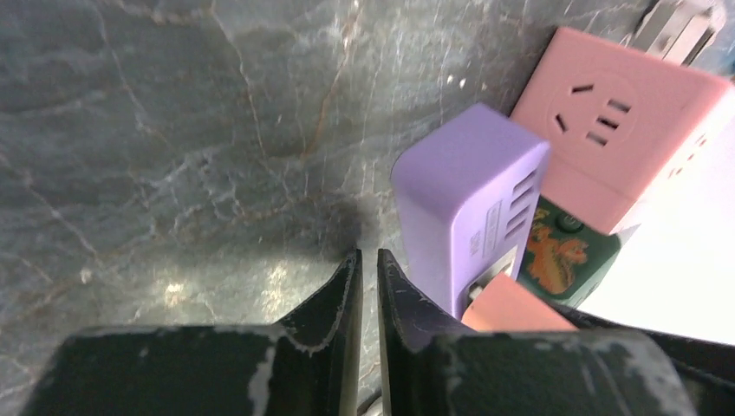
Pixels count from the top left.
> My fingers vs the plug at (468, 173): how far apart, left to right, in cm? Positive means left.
-3.2
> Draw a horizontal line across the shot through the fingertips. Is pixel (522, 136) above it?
yes
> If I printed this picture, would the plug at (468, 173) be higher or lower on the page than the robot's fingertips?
higher
